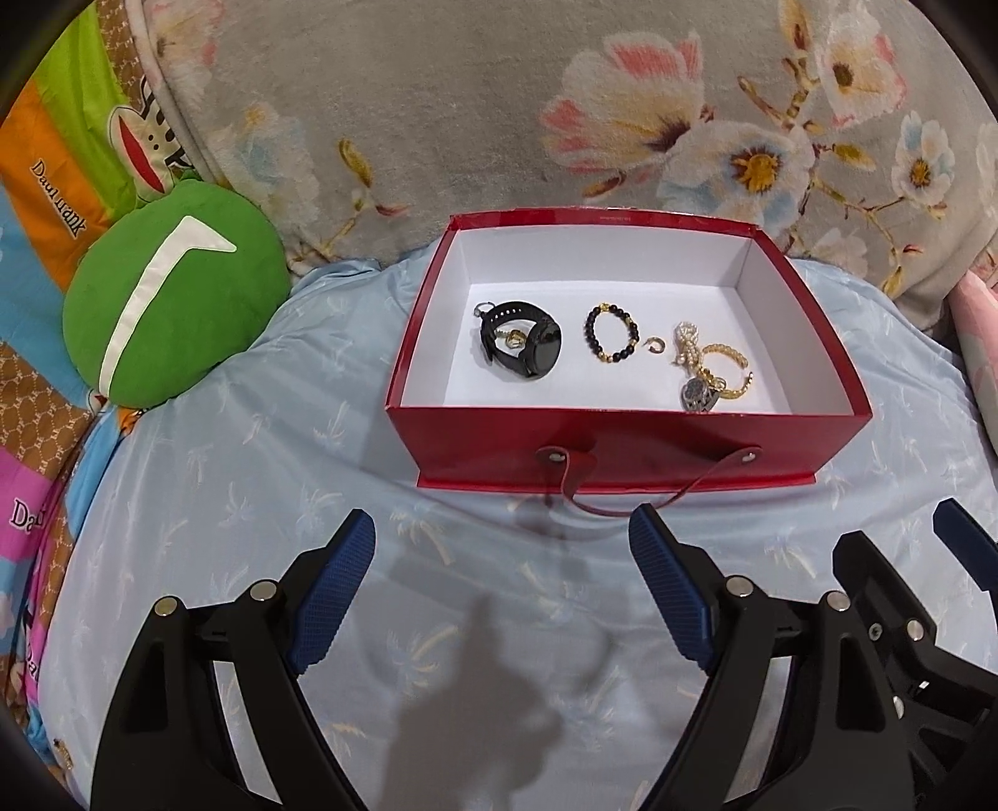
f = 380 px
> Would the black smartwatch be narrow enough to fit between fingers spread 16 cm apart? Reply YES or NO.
YES
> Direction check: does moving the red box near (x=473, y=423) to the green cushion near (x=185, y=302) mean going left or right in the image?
left
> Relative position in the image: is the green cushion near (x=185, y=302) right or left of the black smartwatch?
left
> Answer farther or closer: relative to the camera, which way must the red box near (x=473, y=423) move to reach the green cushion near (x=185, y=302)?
farther
